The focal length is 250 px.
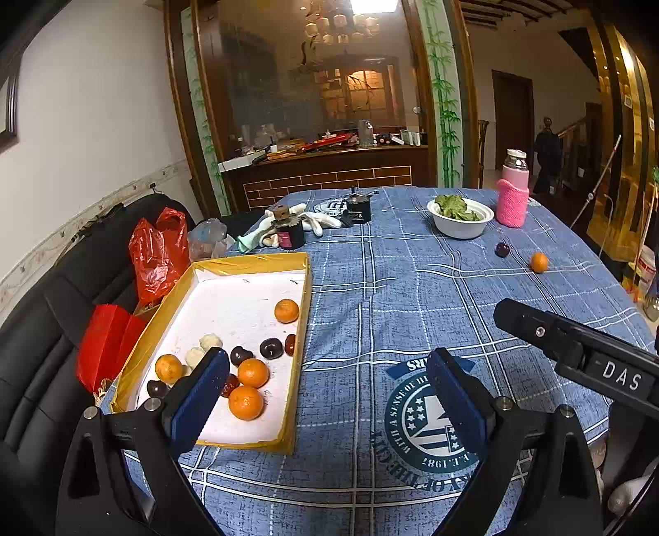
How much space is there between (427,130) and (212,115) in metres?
1.226

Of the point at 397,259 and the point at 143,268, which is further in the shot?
the point at 143,268

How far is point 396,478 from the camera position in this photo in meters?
0.158

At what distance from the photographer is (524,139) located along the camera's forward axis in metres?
3.069

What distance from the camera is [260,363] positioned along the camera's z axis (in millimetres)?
263

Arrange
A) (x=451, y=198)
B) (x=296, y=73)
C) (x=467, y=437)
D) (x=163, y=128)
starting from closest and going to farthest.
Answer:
(x=467, y=437), (x=451, y=198), (x=296, y=73), (x=163, y=128)

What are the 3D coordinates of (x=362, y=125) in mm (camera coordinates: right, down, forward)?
(177, -787, 1136)

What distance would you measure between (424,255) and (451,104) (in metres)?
1.233

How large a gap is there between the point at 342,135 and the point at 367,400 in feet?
4.659

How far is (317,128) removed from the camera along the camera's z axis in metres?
1.313

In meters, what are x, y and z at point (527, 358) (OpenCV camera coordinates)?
(0.240, 0.097, 0.225)

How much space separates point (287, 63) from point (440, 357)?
1631 mm

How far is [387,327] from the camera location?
1.018ft

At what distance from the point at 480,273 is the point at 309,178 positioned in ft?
3.684

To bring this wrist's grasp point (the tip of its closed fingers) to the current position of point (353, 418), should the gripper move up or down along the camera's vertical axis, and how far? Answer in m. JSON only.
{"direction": "down", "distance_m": 0.100}

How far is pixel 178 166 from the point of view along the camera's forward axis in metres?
1.512

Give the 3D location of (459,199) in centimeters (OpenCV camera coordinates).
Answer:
(27.3, -16.2, 46.1)

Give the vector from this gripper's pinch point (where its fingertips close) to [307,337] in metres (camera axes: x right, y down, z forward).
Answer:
(-0.028, 0.044, 0.194)

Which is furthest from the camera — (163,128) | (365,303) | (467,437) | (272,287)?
(163,128)

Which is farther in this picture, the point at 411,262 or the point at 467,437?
the point at 411,262

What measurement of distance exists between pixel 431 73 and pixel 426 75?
150 millimetres

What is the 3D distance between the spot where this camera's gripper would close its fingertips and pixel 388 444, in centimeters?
14.0

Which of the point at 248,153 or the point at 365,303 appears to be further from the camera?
the point at 248,153

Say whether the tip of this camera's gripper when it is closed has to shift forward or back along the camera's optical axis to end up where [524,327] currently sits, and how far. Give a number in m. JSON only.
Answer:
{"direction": "back", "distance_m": 0.027}

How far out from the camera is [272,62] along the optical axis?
3.524ft

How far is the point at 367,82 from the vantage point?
3.575ft

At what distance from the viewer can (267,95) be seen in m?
1.217
